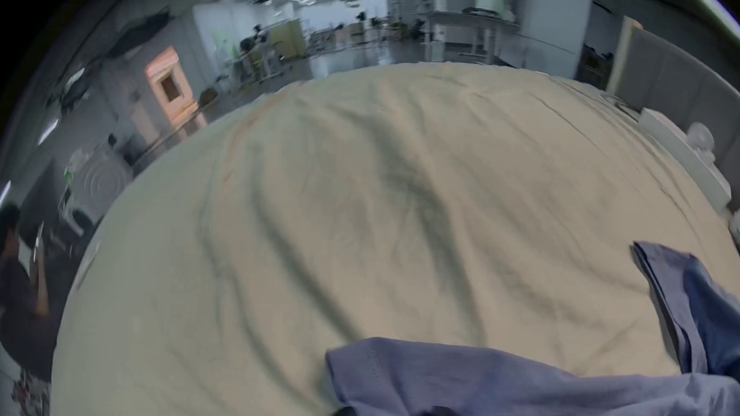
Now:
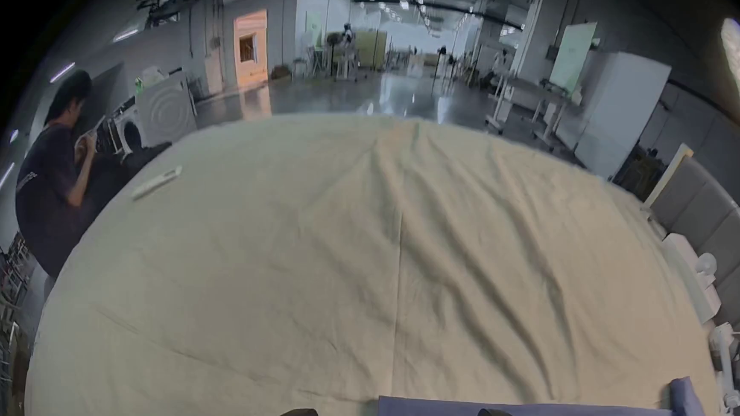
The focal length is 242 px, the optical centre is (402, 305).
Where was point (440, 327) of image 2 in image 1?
[221, 334]
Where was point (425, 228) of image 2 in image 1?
[240, 201]
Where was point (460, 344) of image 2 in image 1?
[242, 354]
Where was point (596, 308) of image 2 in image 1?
[540, 211]
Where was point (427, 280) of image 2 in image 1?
[220, 270]
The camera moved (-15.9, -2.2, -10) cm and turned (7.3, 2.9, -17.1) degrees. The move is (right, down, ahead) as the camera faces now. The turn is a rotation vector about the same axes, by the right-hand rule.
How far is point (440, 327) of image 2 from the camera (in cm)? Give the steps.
Same point in image 1: (221, 334)
Lens distortion: too large to triangulate
Depth by eye ≈ 22.1 cm
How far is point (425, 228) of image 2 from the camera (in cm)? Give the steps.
Same point in image 1: (240, 201)
Lens distortion: too large to triangulate
Depth by eye ≈ 29.2 cm
